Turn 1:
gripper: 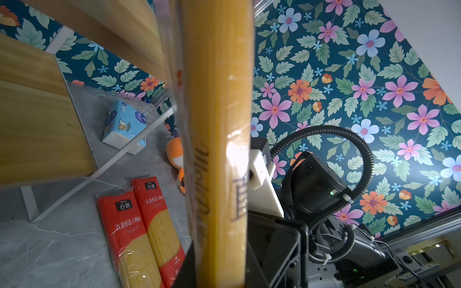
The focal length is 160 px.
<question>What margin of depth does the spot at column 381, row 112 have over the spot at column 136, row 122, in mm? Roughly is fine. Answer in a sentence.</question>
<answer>Depth-wise, the spot at column 381, row 112 exceeds the spot at column 136, row 122 by 94 mm.</answer>
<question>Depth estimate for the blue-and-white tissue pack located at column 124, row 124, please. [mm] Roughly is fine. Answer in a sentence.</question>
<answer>The picture puts the blue-and-white tissue pack located at column 124, row 124 at a depth of 457 mm.</answer>
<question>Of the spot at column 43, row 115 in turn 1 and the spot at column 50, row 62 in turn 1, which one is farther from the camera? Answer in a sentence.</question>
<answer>Given the spot at column 50, row 62 in turn 1 and the spot at column 43, row 115 in turn 1, the farther one from the lens is the spot at column 50, row 62 in turn 1.</answer>
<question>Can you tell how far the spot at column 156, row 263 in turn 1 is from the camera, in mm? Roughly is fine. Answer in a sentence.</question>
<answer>Seen from the camera, the spot at column 156, row 263 in turn 1 lies at a depth of 379 mm.</answer>
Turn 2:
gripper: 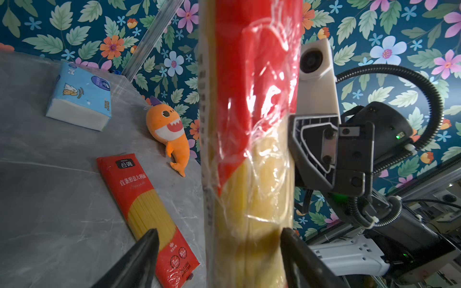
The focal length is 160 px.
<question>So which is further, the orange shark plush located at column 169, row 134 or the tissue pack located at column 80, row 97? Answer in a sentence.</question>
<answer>Measured from the camera, the farther of the orange shark plush located at column 169, row 134 and the tissue pack located at column 80, row 97 is the orange shark plush.</answer>
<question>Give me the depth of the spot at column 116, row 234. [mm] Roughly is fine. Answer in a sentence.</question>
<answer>Relative to the camera, the spot at column 116, row 234 sits at a depth of 289 mm.</answer>
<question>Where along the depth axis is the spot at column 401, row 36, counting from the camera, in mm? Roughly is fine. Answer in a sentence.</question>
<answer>Along the camera's viewing axis, the spot at column 401, row 36 is 469 mm out.</answer>
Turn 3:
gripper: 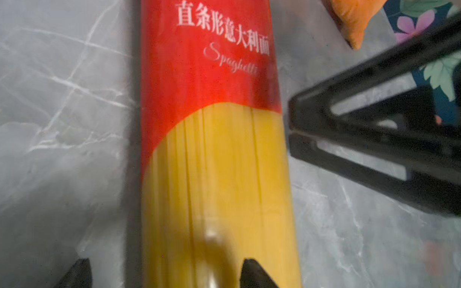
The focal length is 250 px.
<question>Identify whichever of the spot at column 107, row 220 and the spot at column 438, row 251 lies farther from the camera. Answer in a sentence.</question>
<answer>Comparing how far the spot at column 107, row 220 and the spot at column 438, row 251 are from the camera, the farther is the spot at column 438, row 251.</answer>
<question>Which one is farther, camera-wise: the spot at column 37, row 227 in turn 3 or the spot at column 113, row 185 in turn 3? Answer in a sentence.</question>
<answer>Looking at the spot at column 37, row 227 in turn 3 and the spot at column 113, row 185 in turn 3, the one further back is the spot at column 113, row 185 in turn 3.</answer>
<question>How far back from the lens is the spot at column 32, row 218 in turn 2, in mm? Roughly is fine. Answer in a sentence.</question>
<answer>The camera sees the spot at column 32, row 218 in turn 2 at a depth of 226 mm.</answer>
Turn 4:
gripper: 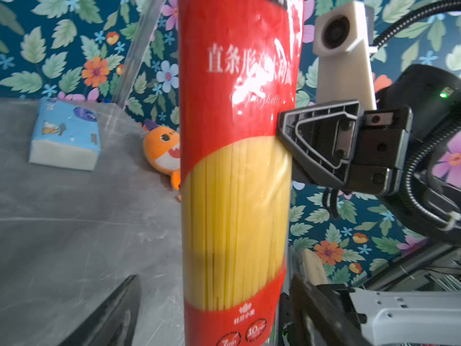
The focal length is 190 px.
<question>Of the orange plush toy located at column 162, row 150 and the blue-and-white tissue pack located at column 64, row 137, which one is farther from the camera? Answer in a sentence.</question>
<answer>Of the blue-and-white tissue pack located at column 64, row 137 and the orange plush toy located at column 162, row 150, the more distant from the viewpoint is the orange plush toy.</answer>
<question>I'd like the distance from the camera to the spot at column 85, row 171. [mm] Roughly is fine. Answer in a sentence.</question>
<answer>In this image, the depth of the spot at column 85, row 171 is roughly 372 mm.</answer>
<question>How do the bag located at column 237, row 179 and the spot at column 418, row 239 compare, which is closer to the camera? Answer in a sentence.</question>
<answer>For the bag located at column 237, row 179 versus the spot at column 418, row 239, closer to the camera is the bag located at column 237, row 179.</answer>
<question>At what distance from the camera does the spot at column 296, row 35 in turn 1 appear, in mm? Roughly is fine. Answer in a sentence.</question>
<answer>From where the picture was taken, the spot at column 296, row 35 in turn 1 is about 647 mm away.</answer>
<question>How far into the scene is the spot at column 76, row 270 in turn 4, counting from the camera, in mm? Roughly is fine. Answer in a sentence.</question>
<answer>The distance from the camera to the spot at column 76, row 270 in turn 4 is 252 mm.</answer>
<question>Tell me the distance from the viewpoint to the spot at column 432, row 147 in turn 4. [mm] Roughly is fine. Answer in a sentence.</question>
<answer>From where the picture was taken, the spot at column 432, row 147 in turn 4 is about 204 mm away.</answer>
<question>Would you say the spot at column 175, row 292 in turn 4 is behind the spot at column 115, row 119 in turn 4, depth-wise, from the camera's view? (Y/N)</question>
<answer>N</answer>
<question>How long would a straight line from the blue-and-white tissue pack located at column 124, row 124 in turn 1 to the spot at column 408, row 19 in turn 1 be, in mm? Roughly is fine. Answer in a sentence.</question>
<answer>The 3D distance between the blue-and-white tissue pack located at column 124, row 124 in turn 1 and the spot at column 408, row 19 in turn 1 comes to 992 mm.</answer>
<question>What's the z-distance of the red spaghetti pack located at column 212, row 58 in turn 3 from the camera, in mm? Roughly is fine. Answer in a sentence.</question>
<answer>The camera is separated from the red spaghetti pack located at column 212, row 58 in turn 3 by 114 mm.</answer>
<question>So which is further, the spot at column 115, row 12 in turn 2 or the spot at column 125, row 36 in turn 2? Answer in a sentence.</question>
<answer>In terms of distance to the camera, between the spot at column 115, row 12 in turn 2 and the spot at column 125, row 36 in turn 2 the larger belongs to the spot at column 125, row 36 in turn 2.</answer>
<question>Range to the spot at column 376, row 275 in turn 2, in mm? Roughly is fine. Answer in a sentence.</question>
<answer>In camera coordinates, the spot at column 376, row 275 in turn 2 has a depth of 324 mm.</answer>
